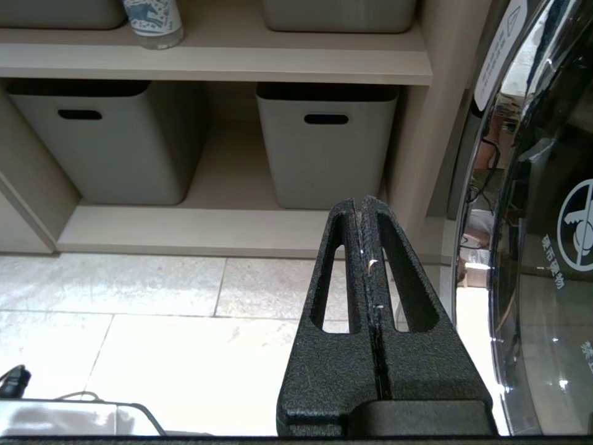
> which is deeper the point at (50, 296) or the point at (401, 52)
Reply in plain English.
Of the two, the point at (50, 296) and the point at (401, 52), the farther is the point at (50, 296).
> what depth is the point at (299, 58) at
Answer in m. Reply in plain English.
Measured from the camera, the point at (299, 58) is 0.575m away.
> I'd like the distance from the camera to the point at (421, 109). Answer in m. Reply in plain English.
Measured from the camera, the point at (421, 109) is 0.590m away.
> What distance separates the point at (286, 183) from the camera, in m? Reply in plain English.
The depth of the point at (286, 183) is 0.864m.
> Is the point at (207, 120) further away from the camera than the point at (156, 39)?
Yes
